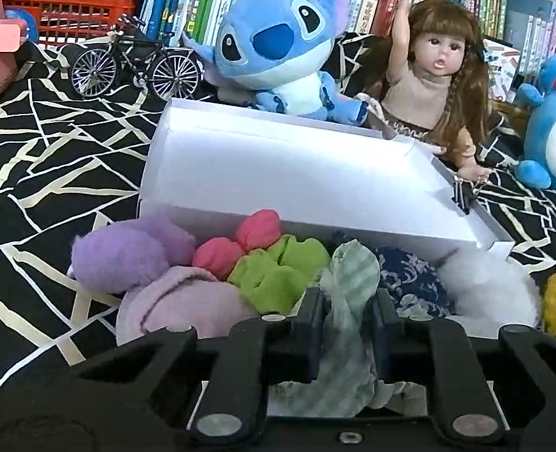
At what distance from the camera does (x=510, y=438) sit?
0.172 feet

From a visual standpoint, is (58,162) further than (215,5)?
No

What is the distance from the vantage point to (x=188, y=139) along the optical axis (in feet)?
1.431

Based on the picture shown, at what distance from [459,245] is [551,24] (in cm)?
57.0

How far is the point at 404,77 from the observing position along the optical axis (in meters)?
0.540

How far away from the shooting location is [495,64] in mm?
618

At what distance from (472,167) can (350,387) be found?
0.483 meters

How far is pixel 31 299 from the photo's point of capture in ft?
0.713

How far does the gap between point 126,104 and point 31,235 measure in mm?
279

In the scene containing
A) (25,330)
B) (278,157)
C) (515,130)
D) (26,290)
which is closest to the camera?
(25,330)

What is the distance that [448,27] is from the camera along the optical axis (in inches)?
18.75

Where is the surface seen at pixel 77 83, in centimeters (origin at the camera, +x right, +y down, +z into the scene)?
(-25.4, -16.8, 48.1)

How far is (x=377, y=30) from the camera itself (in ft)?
1.942

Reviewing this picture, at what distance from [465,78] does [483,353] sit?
53.0cm

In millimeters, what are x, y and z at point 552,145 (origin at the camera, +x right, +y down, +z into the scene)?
(395, -113, 537)

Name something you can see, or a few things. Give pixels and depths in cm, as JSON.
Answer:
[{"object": "white open cardboard box", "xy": [293, 170], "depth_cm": 42.3}, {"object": "brown-haired doll", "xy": [438, 75], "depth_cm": 51.5}, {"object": "blue plush alien toy", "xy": [273, 53], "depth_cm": 46.0}, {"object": "purple fluffy ball", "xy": [118, 254], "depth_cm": 20.5}]

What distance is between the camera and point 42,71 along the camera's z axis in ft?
1.622

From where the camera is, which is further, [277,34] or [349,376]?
[277,34]
